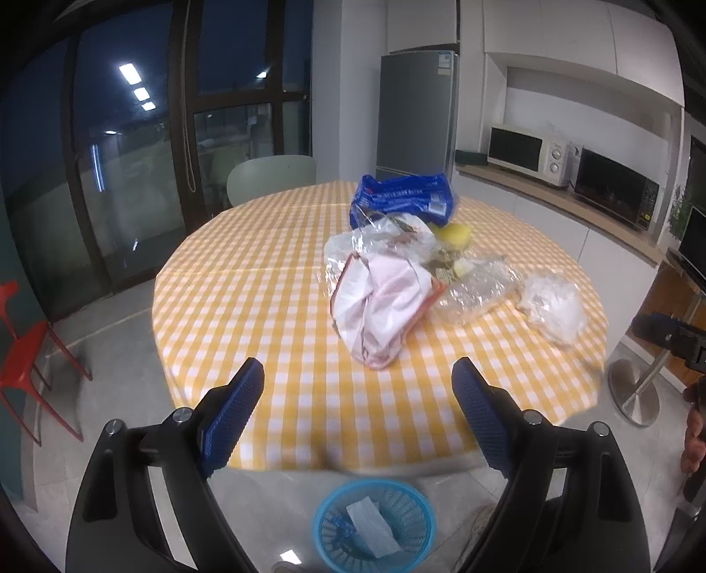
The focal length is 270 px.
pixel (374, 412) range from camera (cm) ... 19
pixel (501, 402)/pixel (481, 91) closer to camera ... pixel (501, 402)
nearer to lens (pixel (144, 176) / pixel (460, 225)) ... pixel (460, 225)
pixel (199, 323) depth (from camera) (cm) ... 26
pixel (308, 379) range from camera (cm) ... 21
